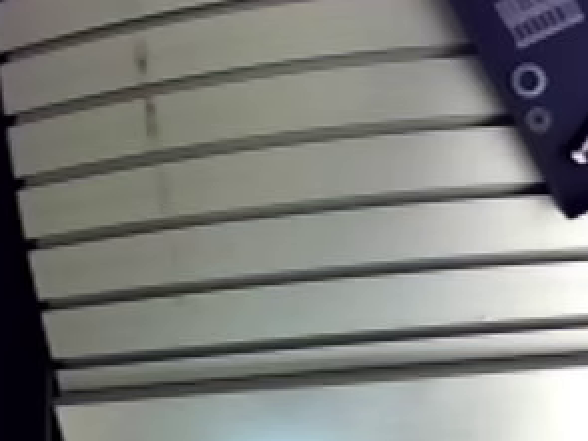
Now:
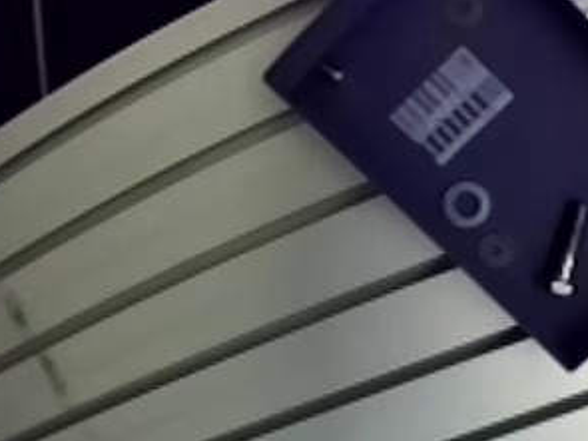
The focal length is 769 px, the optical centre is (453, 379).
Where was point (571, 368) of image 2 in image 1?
[569, 217]
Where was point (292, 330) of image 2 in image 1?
[365, 136]
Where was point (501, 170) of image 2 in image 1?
[560, 65]
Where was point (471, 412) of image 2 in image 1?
[481, 239]
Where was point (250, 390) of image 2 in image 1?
[315, 173]
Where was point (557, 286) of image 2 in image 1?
[576, 154]
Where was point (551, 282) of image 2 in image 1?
[572, 150]
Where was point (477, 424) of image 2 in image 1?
[482, 250]
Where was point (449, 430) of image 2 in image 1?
[460, 249]
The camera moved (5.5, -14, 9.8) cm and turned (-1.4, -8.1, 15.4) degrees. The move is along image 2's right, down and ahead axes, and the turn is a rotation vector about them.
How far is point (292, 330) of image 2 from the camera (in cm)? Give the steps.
Same point in image 1: (365, 136)
Lens distortion: too large to triangulate
Estimated depth ≈ 41.1 cm
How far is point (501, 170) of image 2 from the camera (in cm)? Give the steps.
Same point in image 1: (560, 65)
Lens distortion: too large to triangulate
Estimated depth ≈ 36.7 cm
